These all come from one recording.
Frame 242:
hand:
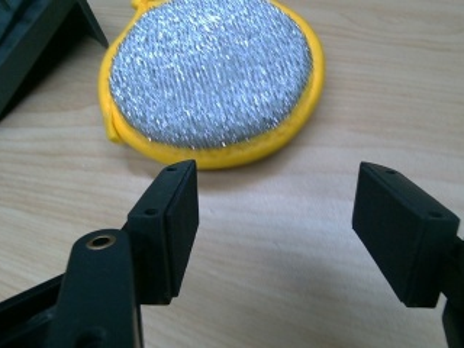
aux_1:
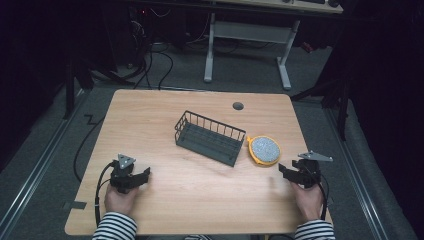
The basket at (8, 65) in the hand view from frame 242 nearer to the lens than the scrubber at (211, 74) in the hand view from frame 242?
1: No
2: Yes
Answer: 1
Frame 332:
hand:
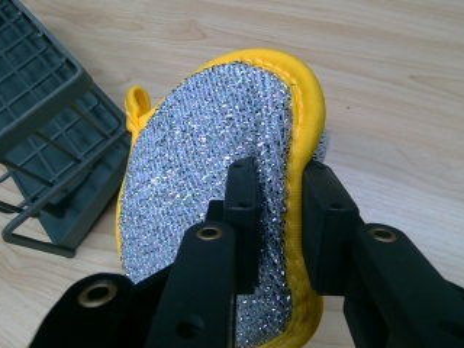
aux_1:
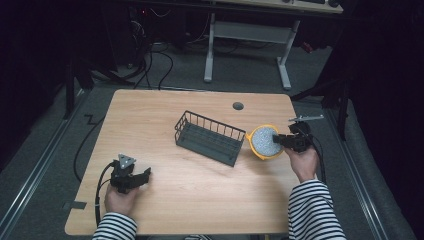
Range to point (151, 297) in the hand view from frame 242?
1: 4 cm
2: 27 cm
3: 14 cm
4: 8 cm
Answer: 4
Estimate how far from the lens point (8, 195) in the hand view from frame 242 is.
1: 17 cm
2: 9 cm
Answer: 1
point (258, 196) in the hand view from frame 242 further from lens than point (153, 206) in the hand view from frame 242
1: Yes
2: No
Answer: 1
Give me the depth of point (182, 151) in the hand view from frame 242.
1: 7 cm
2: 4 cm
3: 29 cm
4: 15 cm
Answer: 4
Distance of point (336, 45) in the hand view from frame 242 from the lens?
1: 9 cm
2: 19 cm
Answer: 2
